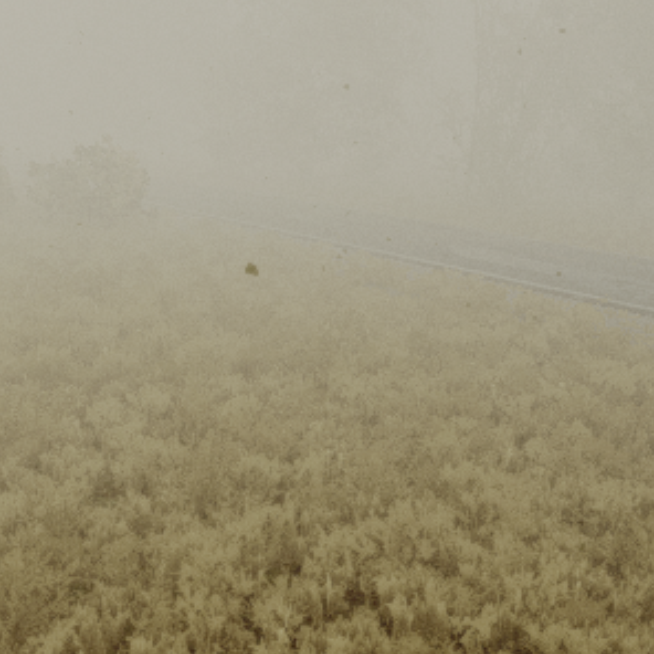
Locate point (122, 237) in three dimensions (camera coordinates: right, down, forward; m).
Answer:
(-5.85, -2.60, 20.47)

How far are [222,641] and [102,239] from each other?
1552 centimetres

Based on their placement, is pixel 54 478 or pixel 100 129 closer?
pixel 54 478

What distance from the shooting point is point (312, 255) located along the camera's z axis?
1796cm

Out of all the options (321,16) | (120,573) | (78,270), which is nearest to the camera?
(120,573)

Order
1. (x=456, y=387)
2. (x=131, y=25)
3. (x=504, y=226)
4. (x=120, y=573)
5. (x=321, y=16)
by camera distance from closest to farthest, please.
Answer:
1. (x=120, y=573)
2. (x=456, y=387)
3. (x=504, y=226)
4. (x=321, y=16)
5. (x=131, y=25)

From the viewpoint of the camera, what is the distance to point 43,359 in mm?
9696

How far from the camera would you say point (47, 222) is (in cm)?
2259

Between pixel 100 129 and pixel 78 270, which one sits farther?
pixel 100 129

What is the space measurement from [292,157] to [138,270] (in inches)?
982

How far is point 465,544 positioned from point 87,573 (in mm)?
3245

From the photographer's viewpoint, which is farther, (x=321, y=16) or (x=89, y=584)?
(x=321, y=16)

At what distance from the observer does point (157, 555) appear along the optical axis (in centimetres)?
597

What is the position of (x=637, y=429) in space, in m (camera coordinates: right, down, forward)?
(3.87, 1.27, 8.71)

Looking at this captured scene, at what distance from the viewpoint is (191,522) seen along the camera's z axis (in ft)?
22.0

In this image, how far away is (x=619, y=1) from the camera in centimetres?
2965
